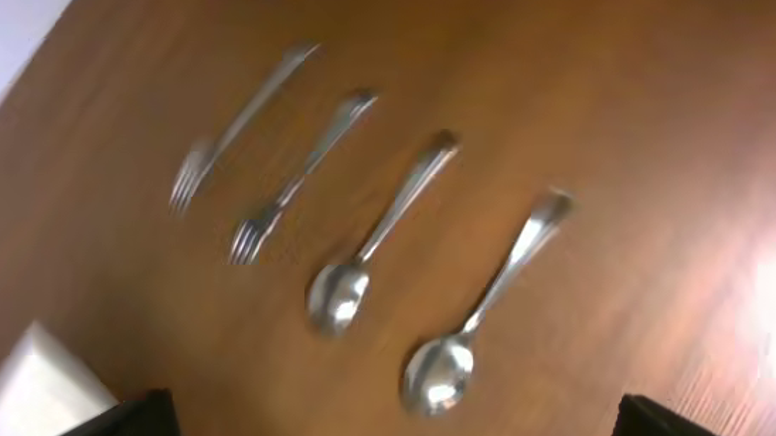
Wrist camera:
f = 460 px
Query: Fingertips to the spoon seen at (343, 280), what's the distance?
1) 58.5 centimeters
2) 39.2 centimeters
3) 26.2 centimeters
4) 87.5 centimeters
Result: 3) 26.2 centimeters
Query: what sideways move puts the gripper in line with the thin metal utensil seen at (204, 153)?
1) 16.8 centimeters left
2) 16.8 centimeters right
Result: 1) 16.8 centimeters left
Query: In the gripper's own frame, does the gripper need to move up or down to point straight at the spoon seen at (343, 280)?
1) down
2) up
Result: 1) down
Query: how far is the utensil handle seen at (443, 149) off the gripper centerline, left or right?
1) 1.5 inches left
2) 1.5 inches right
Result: 2) 1.5 inches right
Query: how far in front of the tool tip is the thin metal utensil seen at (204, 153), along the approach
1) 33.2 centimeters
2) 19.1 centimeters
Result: 1) 33.2 centimeters
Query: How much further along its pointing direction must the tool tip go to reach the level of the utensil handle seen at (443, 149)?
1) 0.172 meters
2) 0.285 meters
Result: 2) 0.285 meters
